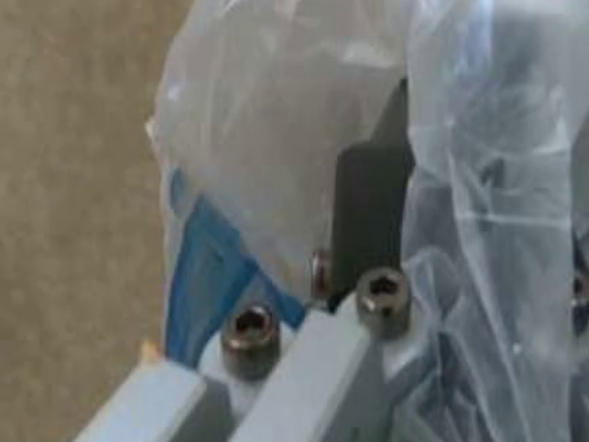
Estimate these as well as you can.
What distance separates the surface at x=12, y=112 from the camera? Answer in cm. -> 38.2 cm
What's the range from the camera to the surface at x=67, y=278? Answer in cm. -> 37.1 cm
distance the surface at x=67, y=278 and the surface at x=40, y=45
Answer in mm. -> 103 mm
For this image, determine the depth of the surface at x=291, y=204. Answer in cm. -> 16.2 cm
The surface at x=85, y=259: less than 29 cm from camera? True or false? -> False
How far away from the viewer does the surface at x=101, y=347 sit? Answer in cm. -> 36.7 cm
